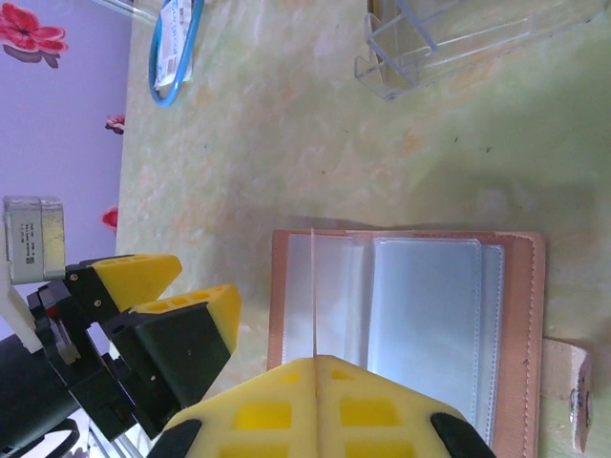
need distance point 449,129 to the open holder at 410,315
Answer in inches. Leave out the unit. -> 3.7
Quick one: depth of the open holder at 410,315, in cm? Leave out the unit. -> 18.6
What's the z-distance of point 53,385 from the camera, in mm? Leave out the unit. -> 185
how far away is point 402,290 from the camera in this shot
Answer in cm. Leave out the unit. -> 19.1
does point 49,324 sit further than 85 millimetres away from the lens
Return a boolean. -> true
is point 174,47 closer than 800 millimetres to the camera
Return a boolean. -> true
